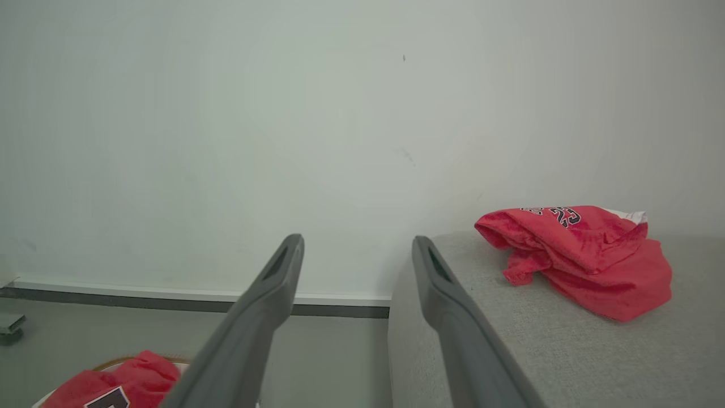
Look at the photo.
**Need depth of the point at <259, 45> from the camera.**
45.0 cm

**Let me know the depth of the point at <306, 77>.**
47.2 cm

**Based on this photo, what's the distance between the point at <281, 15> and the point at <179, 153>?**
31.7 cm

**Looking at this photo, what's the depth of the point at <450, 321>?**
7.2 cm

